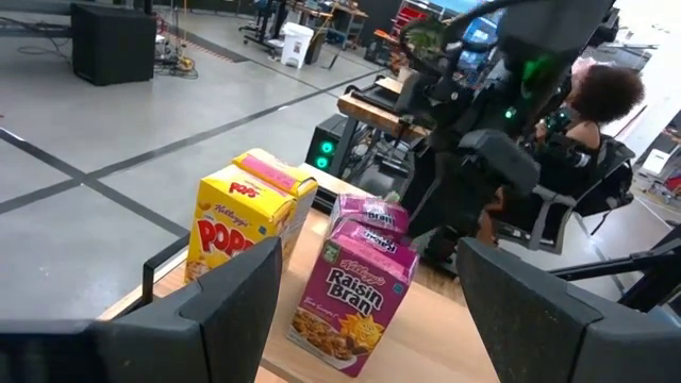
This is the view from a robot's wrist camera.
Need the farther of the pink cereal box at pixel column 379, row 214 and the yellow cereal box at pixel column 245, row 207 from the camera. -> The more distant is the pink cereal box.
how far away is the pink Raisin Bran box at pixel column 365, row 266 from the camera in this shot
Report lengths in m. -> The camera is 0.26 m from the pink Raisin Bran box at pixel column 365, row 266.
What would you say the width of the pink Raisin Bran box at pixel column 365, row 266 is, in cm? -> Probably around 7 cm.
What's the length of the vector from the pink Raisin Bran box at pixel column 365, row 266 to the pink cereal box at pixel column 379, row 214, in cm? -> About 7 cm, straight-line.
